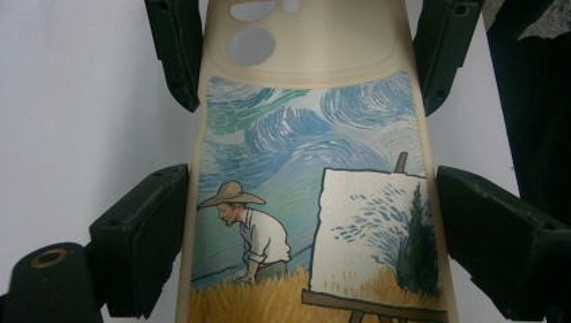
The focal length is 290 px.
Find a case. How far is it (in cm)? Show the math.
Location: (317, 202)
Edges: (191, 161), (431, 161)
Apparent span = 431 - 191 = 240 px
Physical span ~ 7.0 cm
Depth = focal length * physical span / apparent span = 290 * 7.0 / 240 = 8.5 cm
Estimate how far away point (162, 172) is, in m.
0.083
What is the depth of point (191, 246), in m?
0.077
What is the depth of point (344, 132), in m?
0.087
